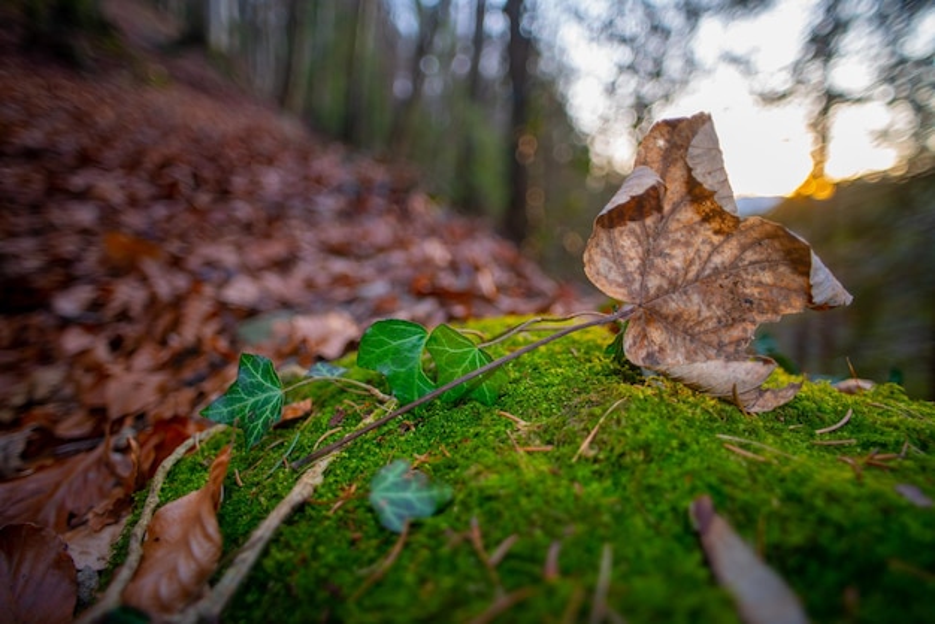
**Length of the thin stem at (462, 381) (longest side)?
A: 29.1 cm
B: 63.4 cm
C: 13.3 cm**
C

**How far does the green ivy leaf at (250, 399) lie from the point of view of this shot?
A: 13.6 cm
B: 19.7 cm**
B

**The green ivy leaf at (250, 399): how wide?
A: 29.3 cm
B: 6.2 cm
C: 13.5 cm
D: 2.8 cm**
D

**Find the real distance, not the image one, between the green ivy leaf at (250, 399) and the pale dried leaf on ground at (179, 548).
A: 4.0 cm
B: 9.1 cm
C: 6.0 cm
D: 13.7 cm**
C

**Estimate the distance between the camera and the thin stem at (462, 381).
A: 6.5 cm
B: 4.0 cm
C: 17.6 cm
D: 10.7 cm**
C

